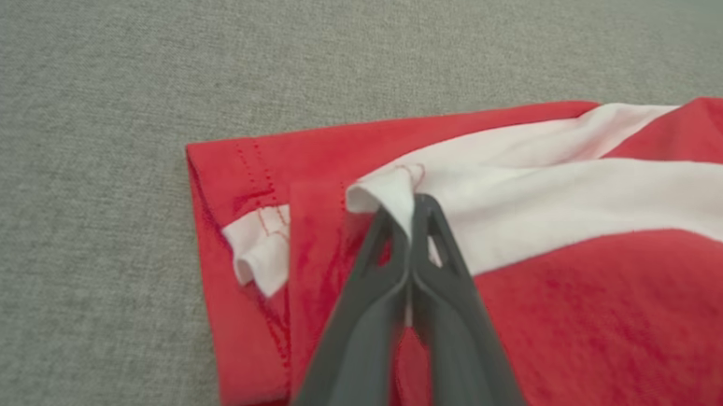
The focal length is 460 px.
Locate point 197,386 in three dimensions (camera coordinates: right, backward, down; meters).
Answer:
(-0.037, -0.111, 0.043)

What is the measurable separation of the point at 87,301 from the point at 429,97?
0.437ft

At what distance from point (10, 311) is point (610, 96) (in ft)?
0.759

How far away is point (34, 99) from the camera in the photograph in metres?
0.151

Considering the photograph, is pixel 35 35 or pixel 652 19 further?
pixel 652 19

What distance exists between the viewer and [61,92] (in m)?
0.154

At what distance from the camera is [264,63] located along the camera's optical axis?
0.584 feet

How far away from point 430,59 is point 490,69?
0.093ft

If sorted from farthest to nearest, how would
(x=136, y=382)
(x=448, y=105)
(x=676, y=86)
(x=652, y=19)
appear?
(x=652, y=19)
(x=676, y=86)
(x=448, y=105)
(x=136, y=382)

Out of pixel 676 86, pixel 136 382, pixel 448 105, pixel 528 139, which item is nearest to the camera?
pixel 136 382

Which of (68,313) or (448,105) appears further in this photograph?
(448,105)

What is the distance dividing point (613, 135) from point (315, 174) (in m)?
0.110

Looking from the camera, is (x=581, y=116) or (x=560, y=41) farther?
(x=560, y=41)

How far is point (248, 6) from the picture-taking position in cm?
20.0

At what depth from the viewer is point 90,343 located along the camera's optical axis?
113 mm

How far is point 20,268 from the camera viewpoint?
0.393 feet

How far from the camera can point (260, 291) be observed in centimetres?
11.7

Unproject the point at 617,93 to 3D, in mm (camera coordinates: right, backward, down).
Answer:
(123, -205, -52)

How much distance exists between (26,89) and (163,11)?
6.1cm

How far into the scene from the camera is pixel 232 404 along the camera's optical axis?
0.106 metres

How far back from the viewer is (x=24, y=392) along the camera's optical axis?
0.105m

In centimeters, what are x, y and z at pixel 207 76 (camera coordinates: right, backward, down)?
(-5.5, -16.9, -4.7)

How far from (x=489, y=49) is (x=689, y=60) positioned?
0.132 metres
